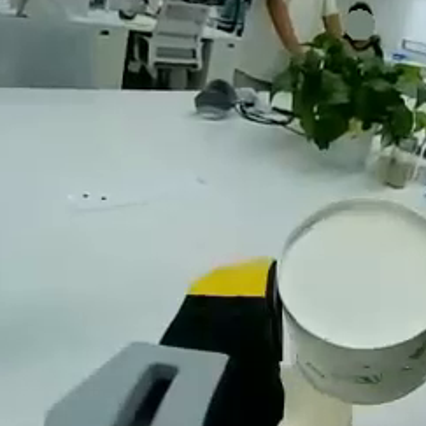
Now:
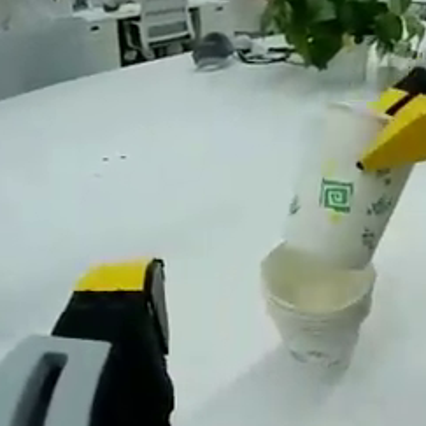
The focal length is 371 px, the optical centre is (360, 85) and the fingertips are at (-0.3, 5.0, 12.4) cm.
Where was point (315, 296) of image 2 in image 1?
[293, 425]
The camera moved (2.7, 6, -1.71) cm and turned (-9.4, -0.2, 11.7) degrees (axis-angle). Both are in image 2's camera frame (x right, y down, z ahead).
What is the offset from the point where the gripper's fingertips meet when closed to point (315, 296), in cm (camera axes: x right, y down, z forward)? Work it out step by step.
In image 1: (293, 425)
Lens distortion: too large to triangulate
Depth by eye ≈ 21.2 cm
Right of the camera ≈ -2.9 cm
Down from the camera ≈ 13.6 cm
Offset = (right, down, depth) − fingertips = (-2.9, 13.6, 21.2) − (-0.3, 5.0, 12.4) = (-2.6, 8.6, 8.8) cm
Is that point where the fingertips would close? no
